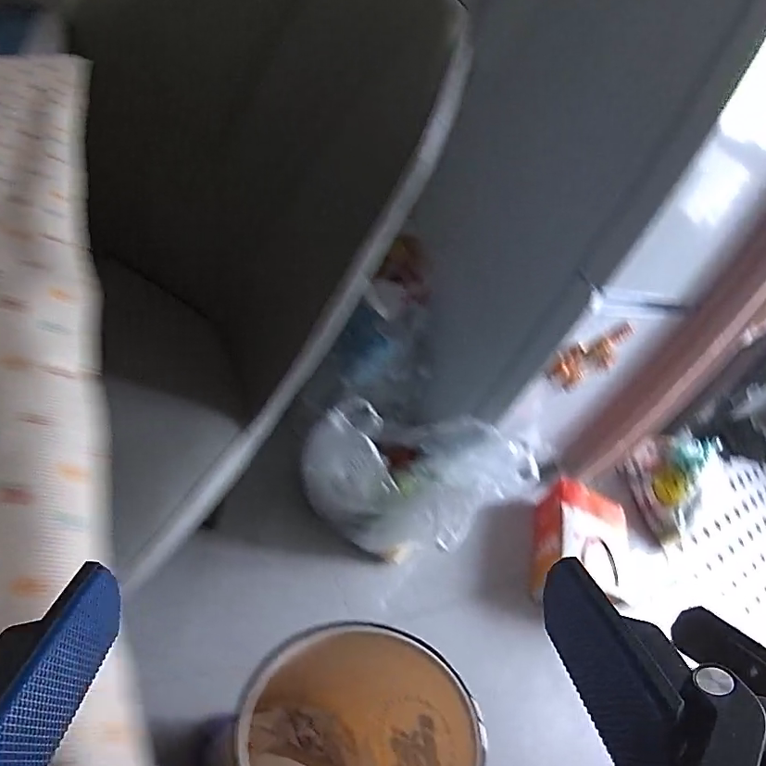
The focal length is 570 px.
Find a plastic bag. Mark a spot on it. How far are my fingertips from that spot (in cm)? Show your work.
Where the fingertips would meet: at (327, 559), depth ≈ 13.1 cm
Plastic bag: at (398, 492), depth ≈ 97.8 cm
Forward = object depth - fingertip depth = 97.8 - 13.1 = 84.7 cm
Right of the fingertips ≈ 12.3 cm
Down from the fingertips ≈ 10.6 cm
Total distance = sqrt(forward^2 + right^2 + down^2) = sqrt(84.7^2 + 12.3^2 + 10.6^2) = 86.2 cm
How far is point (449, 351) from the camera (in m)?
1.11
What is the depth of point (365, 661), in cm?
55.3
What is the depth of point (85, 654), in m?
0.09
